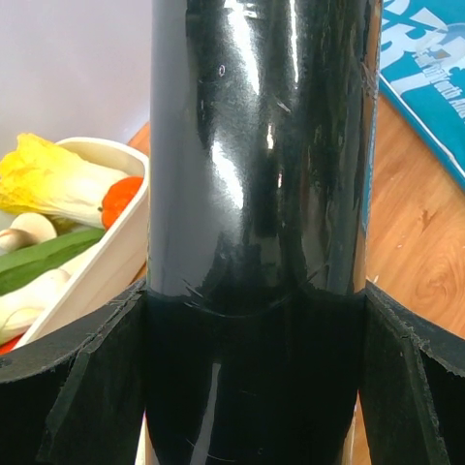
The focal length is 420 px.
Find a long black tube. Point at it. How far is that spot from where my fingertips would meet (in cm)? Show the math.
Where the fingertips would meet: pixel (255, 285), depth ≈ 14.9 cm
Long black tube: pixel (264, 63), depth ≈ 9.4 cm
Forward = object depth - fingertip depth = 9.4 - 14.9 = -5.5 cm
Right of the fingertips ≈ 0.3 cm
Down from the fingertips ≈ -5.6 cm
Total distance = √(forward² + right² + down²) = √((-5.5)² + 0.3² + (-5.6)²) = 7.9 cm
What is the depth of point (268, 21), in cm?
9.3
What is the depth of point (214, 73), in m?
0.10
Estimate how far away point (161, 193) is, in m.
0.11
